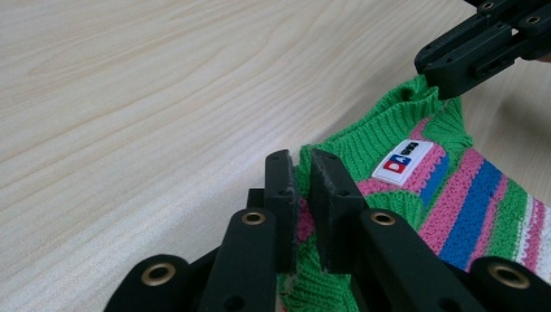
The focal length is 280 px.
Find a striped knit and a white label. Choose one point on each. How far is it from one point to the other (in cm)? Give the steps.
Striped knit: pixel (474, 217), depth ≈ 15.0 cm
White label: pixel (395, 169), depth ≈ 11.0 cm
Difference in the image plane ≈ 6.6 cm
Depth difference = 15.0 − 11.0 = 4.0 cm
Total distance = √(difference in the image plane² + depth difference²) = √(6.6² + 4.0²) = 7.7 cm
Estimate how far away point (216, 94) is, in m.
0.185
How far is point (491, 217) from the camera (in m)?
0.154
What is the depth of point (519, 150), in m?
0.210
